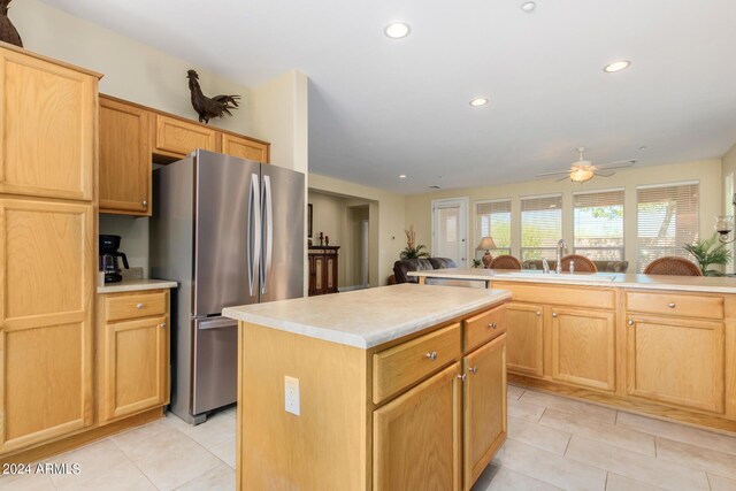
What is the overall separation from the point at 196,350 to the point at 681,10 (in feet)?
12.0

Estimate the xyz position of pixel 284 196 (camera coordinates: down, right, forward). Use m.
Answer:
(-0.37, -0.63, 2.55)

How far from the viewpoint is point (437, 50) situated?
8.26ft

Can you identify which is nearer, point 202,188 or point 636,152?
point 202,188

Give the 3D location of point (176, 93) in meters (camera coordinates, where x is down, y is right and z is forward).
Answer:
(-1.22, -1.54, 2.73)

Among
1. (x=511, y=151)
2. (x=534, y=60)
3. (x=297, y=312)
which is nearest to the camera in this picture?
(x=297, y=312)

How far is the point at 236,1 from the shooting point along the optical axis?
2.01 meters

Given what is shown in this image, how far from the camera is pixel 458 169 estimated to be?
20.5 feet

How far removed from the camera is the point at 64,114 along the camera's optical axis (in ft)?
5.89

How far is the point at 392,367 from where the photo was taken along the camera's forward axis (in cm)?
98

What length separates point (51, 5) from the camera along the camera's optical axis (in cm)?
213

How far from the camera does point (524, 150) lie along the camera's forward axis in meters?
5.02

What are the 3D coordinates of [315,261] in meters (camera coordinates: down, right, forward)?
(0.34, -1.11, 7.20)

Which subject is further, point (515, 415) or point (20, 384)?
point (515, 415)

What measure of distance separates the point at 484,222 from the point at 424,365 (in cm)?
734

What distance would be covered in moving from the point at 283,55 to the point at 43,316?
225cm

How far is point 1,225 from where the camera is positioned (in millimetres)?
1602

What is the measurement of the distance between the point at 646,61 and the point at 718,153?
13.3ft

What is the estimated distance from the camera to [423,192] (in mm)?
8766

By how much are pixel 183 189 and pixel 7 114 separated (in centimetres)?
83

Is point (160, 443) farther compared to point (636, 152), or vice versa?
point (636, 152)

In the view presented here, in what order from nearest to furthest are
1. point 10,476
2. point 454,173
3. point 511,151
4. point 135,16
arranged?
point 10,476
point 135,16
point 511,151
point 454,173

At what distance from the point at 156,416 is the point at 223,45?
103 inches
